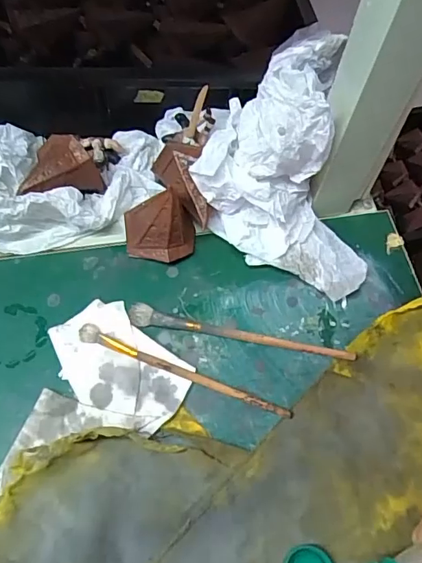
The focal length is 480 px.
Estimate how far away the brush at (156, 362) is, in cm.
36.5
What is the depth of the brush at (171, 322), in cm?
38.4
